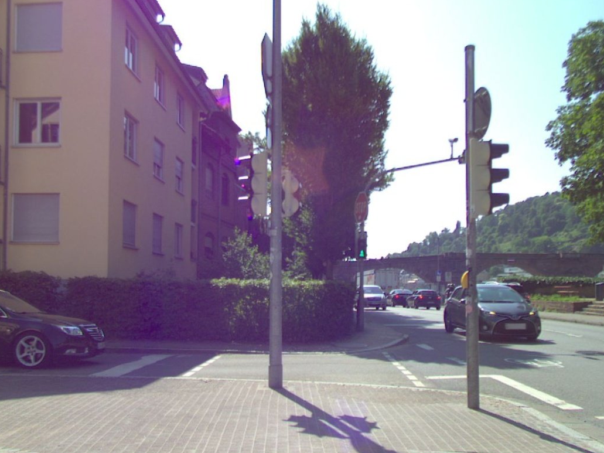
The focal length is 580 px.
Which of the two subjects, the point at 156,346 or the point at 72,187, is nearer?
the point at 156,346

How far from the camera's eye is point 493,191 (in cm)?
678

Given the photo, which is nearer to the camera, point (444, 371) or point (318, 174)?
point (444, 371)

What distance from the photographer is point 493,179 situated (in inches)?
264

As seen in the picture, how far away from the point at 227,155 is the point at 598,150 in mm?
17877

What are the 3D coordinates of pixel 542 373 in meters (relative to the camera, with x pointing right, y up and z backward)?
(3.93, -2.36, -9.80)

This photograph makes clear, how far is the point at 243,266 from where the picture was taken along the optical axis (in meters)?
22.0

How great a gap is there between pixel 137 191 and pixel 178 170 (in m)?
5.99

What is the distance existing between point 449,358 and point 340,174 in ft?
29.0

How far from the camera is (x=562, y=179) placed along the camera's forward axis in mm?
30400

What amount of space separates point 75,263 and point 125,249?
76.1 inches

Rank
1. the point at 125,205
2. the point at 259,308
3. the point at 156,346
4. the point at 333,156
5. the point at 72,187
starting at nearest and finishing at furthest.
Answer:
1. the point at 156,346
2. the point at 259,308
3. the point at 72,187
4. the point at 125,205
5. the point at 333,156

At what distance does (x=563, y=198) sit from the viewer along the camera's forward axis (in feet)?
102

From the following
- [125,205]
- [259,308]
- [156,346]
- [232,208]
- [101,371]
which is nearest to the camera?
[101,371]

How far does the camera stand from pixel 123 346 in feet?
44.5

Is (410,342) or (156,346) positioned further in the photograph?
(410,342)

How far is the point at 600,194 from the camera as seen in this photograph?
3027cm

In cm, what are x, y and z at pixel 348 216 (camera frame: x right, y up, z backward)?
(149, 30, -1971)

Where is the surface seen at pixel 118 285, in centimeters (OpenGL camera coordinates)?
(-476, -148, -1470)

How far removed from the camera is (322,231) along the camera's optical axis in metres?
19.6

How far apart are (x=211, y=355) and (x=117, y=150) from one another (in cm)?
760

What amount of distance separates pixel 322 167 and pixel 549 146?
770 inches

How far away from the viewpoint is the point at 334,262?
19.8 metres
